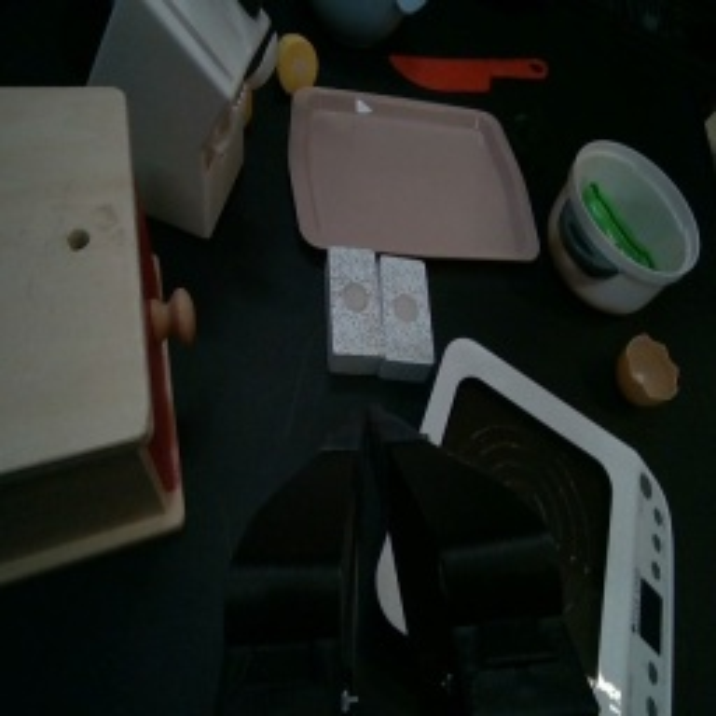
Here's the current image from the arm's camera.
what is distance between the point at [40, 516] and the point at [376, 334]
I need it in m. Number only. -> 0.220
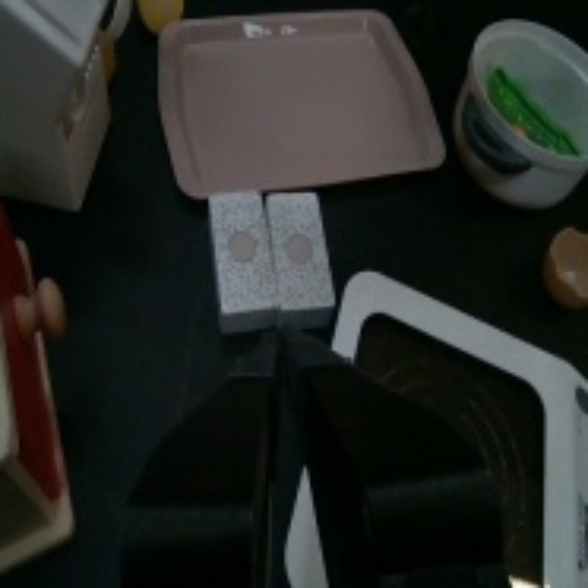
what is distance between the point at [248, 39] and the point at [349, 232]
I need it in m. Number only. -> 0.196
